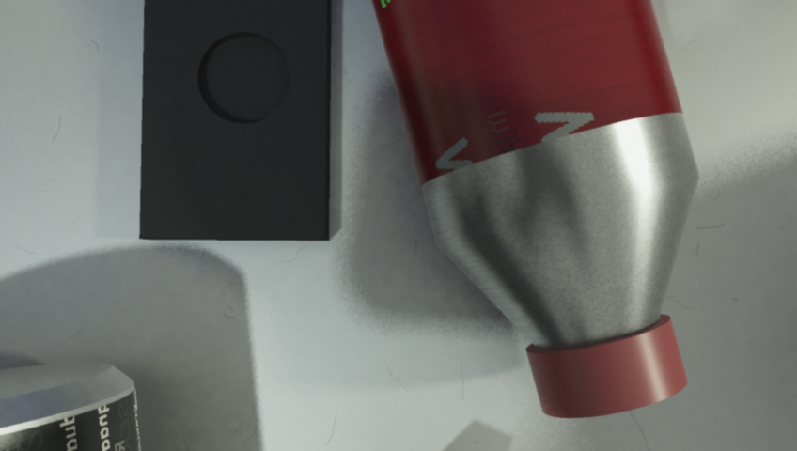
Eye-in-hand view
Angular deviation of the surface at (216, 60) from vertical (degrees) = 90
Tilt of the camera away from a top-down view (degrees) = 3
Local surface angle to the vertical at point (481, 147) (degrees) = 51
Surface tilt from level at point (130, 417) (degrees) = 86
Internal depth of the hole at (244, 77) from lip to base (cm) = 0.4
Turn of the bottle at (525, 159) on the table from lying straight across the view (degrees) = 75
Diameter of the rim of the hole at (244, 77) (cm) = 2.2
